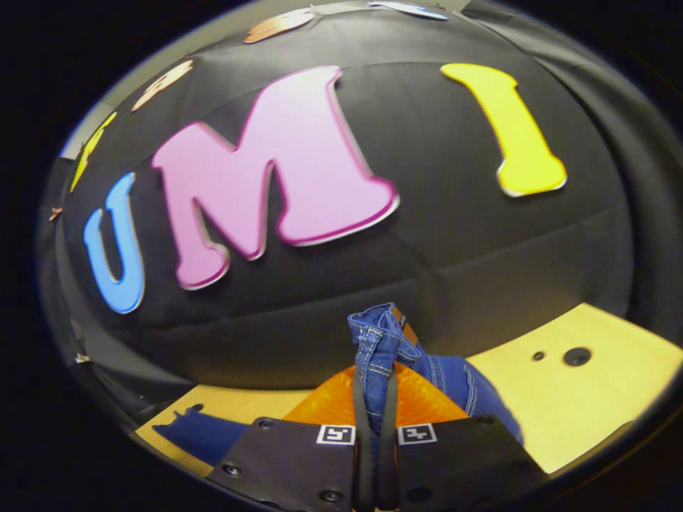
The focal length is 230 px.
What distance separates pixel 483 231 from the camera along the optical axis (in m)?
0.272

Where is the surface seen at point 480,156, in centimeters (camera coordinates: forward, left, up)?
(25.0, -19.1, 16.5)

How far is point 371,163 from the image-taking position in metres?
0.274

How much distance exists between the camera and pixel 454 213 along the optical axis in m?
0.279

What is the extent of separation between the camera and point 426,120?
24.7cm

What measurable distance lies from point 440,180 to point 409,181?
0.043 metres

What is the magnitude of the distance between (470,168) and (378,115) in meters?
0.153

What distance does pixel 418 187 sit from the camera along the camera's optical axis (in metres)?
0.276

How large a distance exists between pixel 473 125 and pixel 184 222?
1.613 ft

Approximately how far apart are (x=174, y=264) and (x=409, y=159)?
0.449 meters

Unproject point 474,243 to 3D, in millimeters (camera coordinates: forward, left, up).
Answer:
(277, -182, 21)

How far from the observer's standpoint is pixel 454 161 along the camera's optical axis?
0.849ft

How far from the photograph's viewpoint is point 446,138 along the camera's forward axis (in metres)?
0.250

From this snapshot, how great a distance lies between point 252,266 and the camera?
0.337 m

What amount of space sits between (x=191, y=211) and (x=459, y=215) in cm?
42.1

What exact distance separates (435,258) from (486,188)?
0.461 ft

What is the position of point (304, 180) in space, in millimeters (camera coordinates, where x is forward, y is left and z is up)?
(290, 51, 114)

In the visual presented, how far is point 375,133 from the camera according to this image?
0.856ft
